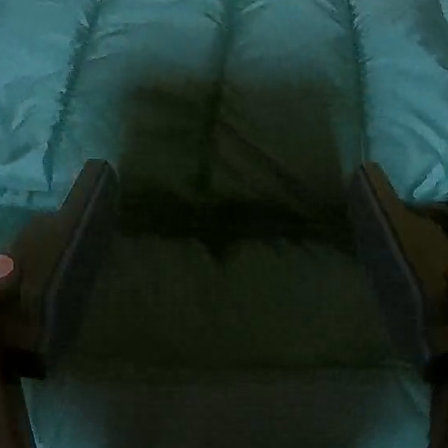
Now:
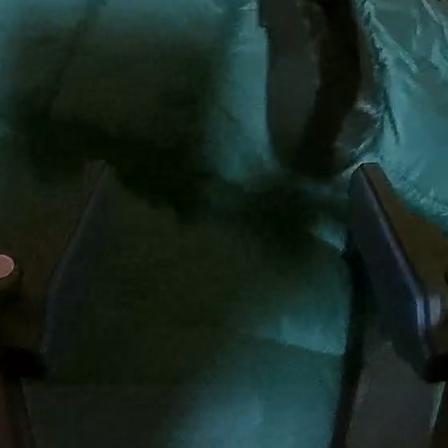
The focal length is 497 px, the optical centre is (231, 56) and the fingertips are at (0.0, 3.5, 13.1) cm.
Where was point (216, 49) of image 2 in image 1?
[215, 65]
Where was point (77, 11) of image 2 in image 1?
[64, 68]
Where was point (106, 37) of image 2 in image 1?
[97, 87]
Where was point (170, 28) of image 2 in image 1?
[160, 59]
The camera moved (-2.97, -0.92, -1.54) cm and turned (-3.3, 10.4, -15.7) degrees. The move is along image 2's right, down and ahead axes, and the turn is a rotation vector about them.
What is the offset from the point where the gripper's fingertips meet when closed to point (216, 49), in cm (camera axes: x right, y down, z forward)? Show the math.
In image 1: (215, 65)
Lens distortion: small
With the camera's turn undone = (215, 65) rotated by (3.3, -10.4, 15.7) degrees = (126, 19)
Parallax in x = 126 - 216 = -90 px
Pixels from centre = 126 - 231 = -105 px
Depth = (focal length * move right - pixels from centre * move ahead) / parallax = (497 * (-2.97) - (-105) * (-1.54)) / (-90) = (-1476.09 - 161.7) / (-90) = -1637.79 / (-90) = 18.2 cm
Right of the camera = (x - centre x) * depth / focal length = (216 - 231) * 18.2 / 497 = -0.5 cm
Down from the camera = (y - centre y) * depth / focal length = (49 - 56) * 18.2 / 497 = -0.3 cm
Offset = (right, down, depth) - fingertips = (-0.5, -0.3, 18.2) - (0.0, 3.5, 13.1) = (-0.5, -3.8, 5.1) cm
Between the fingers? no
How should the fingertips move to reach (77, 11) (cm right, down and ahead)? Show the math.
In image 1: (64, 68)
Lens distortion: small
With the camera's turn undone = (64, 68) rotated by (3.3, -10.4, 15.7) degrees = (-36, -23)
Parallax in x = -36 - 77 = -113 px
Pixels from centre = -36 - 231 = -267 px
Depth = (focal length * move right - pixels from centre * move ahead) / parallax = (497 * (-2.97) - (-267) * (-1.54)) / (-113) = (-1476.09 - 411.18) / (-113) = -1887.27 / (-113) = 16.7 cm
Right of the camera: about -5.4 cm
Down from the camera: about -1.6 cm
Offset = (right, down, depth) - fingertips = (-5.4, -1.6, 16.7) - (0.0, 3.5, 13.1) = (-5.4, -5.1, 3.6) cm
Between the fingers? no
